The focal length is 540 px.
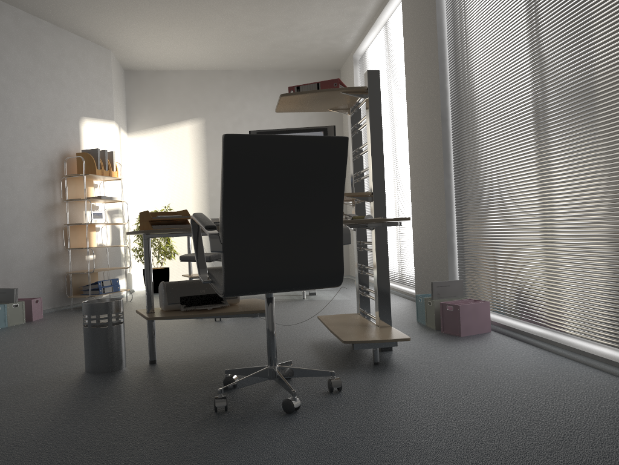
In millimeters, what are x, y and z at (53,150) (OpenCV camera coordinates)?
(-2661, -851, 5573)

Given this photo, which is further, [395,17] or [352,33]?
[352,33]

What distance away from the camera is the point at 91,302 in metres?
2.95

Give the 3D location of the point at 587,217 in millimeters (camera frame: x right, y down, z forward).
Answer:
(1354, -72, 2612)

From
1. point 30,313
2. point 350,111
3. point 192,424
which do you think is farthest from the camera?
point 30,313

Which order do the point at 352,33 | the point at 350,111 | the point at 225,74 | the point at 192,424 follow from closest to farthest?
the point at 192,424, the point at 350,111, the point at 352,33, the point at 225,74

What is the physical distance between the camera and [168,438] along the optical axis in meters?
1.84

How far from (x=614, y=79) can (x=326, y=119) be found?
550cm

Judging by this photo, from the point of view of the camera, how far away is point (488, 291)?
12.0 ft

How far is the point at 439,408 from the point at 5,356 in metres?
2.71

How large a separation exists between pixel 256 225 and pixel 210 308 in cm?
107

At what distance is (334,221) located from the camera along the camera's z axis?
2.12m

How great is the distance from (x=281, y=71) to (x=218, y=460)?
262 inches

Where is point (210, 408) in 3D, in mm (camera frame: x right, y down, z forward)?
(-395, 701, 2141)

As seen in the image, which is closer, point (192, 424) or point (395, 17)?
point (192, 424)

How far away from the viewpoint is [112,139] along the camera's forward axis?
646 centimetres

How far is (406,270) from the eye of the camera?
17.8 feet

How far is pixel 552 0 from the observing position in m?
2.98

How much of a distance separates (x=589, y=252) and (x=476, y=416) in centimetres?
118

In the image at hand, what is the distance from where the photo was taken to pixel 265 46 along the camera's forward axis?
21.7 ft

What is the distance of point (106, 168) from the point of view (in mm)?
5817

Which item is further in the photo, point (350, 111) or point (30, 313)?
point (30, 313)

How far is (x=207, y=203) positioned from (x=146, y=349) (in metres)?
4.27
